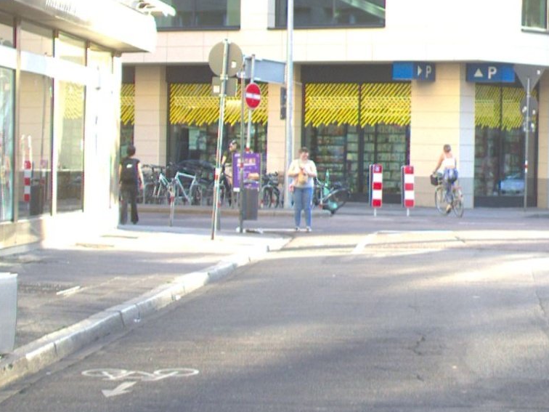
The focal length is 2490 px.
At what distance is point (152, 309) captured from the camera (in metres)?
22.9

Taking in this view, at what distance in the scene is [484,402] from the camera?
592 inches

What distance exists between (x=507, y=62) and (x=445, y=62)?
1.63 metres

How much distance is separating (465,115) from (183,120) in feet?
31.0

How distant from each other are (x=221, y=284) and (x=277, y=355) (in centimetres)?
961

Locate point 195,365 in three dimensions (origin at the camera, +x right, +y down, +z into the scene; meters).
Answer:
(-0.55, 1.10, 17.35)

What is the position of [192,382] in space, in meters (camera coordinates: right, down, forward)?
(-0.53, 1.14, 16.17)

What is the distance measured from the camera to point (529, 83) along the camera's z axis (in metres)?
67.5

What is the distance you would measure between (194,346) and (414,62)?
46112 millimetres

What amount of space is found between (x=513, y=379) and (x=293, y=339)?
3486 millimetres

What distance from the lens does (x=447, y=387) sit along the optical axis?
15849 millimetres

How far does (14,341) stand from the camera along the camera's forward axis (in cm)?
1687

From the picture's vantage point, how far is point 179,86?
7087 cm

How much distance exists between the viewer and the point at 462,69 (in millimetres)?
65243

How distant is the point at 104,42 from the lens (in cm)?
3842

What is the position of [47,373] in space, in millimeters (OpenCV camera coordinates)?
(-1542, 1125, 16977)

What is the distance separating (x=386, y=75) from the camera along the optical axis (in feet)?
220
